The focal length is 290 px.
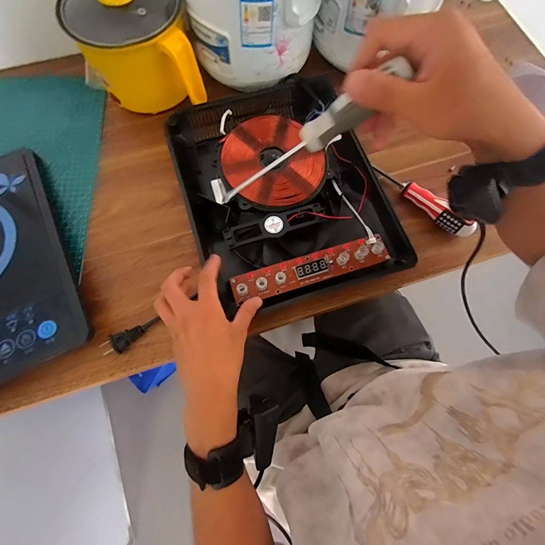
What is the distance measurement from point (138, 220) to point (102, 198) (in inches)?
2.90

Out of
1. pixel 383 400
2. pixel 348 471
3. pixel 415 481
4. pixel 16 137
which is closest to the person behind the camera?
pixel 415 481

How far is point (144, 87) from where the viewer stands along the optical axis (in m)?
0.45

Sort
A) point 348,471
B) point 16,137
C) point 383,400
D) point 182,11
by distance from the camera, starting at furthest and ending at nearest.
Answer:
point 16,137, point 182,11, point 383,400, point 348,471

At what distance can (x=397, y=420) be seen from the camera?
1.043 feet

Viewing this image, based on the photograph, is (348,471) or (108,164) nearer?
(348,471)

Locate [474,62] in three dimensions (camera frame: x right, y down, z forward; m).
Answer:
(0.136, -0.142, 0.194)

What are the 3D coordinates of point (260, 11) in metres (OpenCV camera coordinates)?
(-0.016, -0.351, 0.388)

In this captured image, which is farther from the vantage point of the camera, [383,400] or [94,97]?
[94,97]

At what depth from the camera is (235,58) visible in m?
0.45

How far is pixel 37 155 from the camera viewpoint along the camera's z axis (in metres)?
0.47

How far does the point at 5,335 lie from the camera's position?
35.6 centimetres

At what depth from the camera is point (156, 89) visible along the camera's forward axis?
1.485 feet

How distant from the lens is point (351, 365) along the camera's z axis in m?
0.52

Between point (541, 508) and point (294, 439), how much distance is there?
0.32 metres

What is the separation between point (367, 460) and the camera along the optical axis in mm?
255

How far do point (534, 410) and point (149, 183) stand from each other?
1.730ft

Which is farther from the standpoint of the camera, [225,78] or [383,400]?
[225,78]

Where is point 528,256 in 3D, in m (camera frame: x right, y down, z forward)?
(0.304, -0.019, 0.342)

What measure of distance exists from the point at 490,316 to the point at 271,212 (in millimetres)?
501

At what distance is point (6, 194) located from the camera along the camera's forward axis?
1.412ft

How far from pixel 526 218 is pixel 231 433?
38.2 centimetres

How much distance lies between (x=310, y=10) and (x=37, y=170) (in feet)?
1.54
